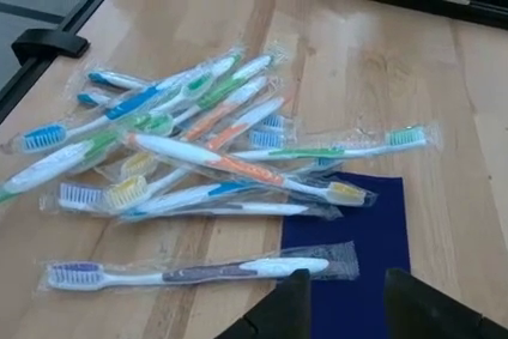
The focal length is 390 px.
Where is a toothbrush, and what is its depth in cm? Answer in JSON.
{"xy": [71, 276], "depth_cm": 23.7}
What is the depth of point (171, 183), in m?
0.28
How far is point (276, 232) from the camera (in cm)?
28.8
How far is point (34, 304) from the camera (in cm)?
23.1
